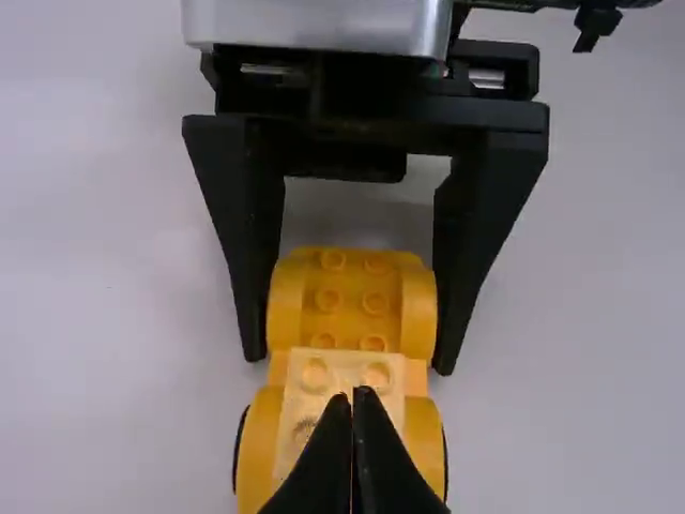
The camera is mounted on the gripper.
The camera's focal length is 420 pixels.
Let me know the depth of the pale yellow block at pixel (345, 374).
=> About 11.7 centimeters
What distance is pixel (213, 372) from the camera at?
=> About 15.3 centimeters
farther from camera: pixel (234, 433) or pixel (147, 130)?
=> Pixel (147, 130)
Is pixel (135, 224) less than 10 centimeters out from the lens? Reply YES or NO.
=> NO
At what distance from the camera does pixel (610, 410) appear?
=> About 15.2 centimeters
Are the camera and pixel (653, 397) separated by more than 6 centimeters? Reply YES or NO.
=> YES
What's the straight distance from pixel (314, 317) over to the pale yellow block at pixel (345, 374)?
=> About 3.0 centimeters
